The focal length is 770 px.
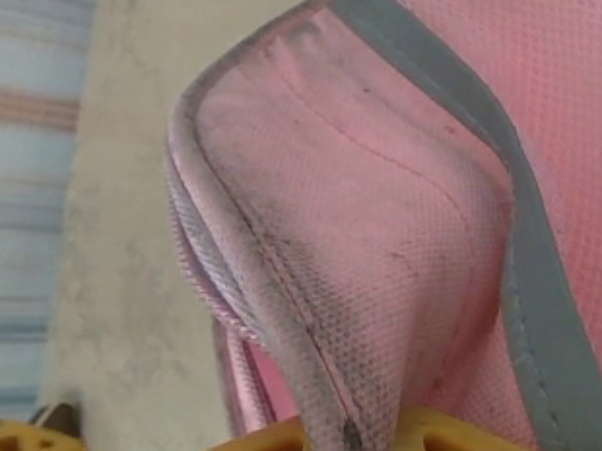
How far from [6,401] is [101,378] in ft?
0.702

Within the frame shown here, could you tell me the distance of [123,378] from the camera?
62.8 centimetres

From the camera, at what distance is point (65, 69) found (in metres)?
0.792

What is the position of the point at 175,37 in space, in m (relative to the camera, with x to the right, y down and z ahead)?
(-0.097, -0.147, 0.599)

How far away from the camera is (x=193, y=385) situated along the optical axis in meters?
0.535

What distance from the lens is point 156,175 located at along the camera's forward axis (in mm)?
608

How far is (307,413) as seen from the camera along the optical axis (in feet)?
0.267

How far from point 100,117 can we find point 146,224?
15.6 cm

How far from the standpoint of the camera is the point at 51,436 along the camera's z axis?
331mm

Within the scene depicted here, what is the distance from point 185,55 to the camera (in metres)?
0.584

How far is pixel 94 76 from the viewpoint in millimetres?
739

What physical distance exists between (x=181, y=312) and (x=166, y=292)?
0.029m

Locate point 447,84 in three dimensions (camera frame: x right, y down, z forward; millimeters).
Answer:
(31, -29, 156)

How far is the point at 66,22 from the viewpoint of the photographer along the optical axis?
78.4cm

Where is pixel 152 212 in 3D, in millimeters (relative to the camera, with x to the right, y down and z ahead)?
(-115, -11, 610)

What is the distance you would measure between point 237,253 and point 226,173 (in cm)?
1.9
